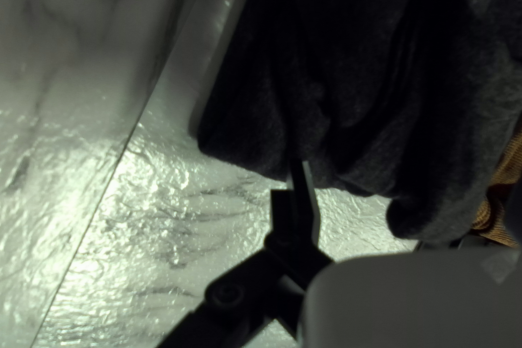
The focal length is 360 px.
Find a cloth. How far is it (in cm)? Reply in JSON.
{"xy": [379, 80], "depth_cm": 13.5}
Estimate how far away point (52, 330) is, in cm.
15.0
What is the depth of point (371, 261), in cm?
8.0
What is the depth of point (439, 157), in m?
0.139
